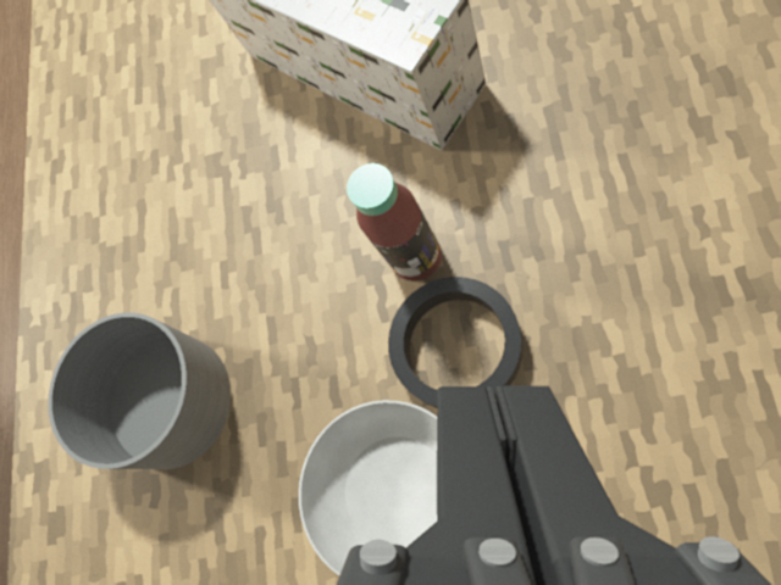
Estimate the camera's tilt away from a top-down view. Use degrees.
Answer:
22
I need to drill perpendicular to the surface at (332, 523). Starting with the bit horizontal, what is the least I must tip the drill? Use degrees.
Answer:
44
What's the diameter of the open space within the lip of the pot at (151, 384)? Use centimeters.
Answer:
11
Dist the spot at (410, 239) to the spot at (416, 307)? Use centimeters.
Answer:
7
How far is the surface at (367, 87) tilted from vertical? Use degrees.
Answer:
0
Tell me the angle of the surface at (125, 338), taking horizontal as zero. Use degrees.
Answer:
88
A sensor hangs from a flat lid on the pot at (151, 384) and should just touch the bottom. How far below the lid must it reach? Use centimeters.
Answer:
7
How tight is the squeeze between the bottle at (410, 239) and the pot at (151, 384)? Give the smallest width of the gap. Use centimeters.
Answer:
16
